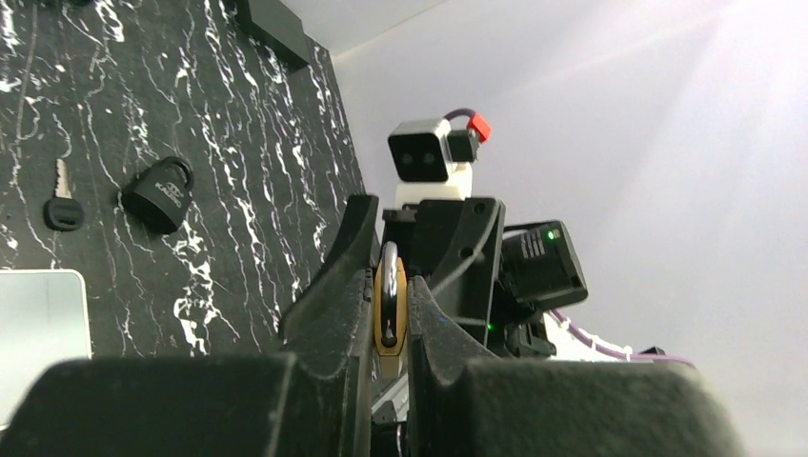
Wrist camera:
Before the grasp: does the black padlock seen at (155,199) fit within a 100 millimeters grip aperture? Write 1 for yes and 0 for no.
1
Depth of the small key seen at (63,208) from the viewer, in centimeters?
~33.8 centimeters
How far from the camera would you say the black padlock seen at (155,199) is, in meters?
~0.393 meters
